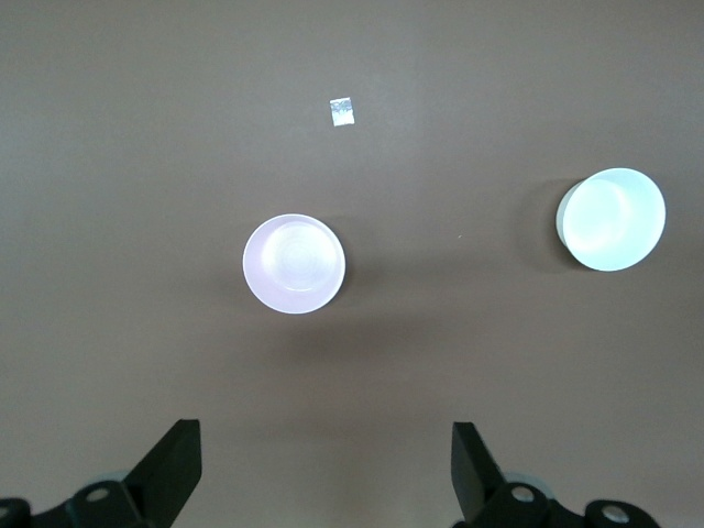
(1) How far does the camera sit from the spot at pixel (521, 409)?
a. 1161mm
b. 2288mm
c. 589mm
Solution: c.
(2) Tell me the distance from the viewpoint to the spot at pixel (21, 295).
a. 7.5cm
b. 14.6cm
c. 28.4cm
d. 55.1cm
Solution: d.
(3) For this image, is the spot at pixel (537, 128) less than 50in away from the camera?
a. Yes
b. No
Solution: a.
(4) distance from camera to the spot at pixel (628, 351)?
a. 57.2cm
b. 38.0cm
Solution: a.
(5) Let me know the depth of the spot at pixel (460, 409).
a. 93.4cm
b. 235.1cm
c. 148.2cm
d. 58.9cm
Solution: d.
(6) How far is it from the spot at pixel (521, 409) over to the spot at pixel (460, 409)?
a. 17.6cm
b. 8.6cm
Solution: b.
